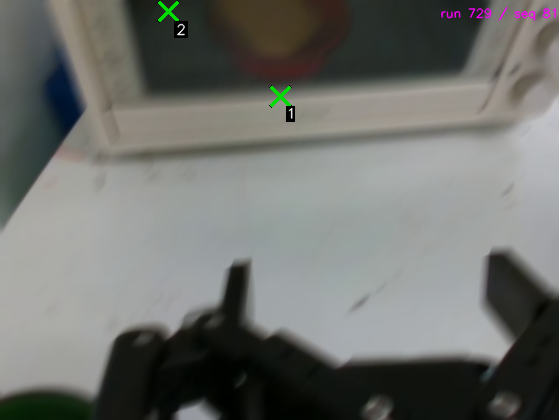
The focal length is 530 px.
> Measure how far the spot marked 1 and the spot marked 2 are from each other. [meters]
0.138m
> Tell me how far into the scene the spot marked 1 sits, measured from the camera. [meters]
0.535m
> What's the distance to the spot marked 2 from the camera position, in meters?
0.448m
